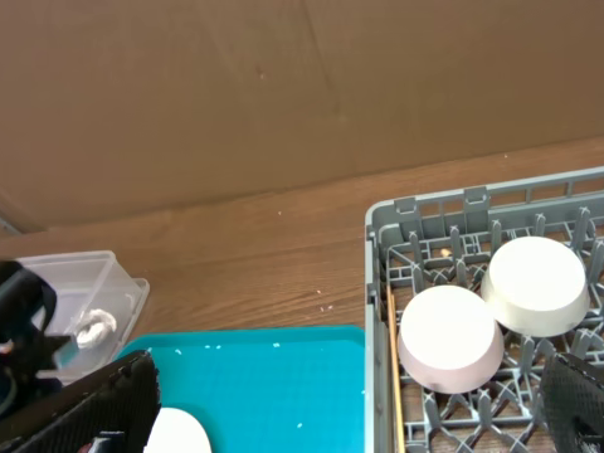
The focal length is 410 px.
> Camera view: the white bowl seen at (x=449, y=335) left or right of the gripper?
The white bowl seen at (x=449, y=335)? right.
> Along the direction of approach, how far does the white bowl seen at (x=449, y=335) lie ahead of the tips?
26.7 centimetres in the pointing direction.
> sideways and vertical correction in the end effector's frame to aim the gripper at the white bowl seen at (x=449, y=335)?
Move 10.2 centimetres right and 20.9 centimetres down.
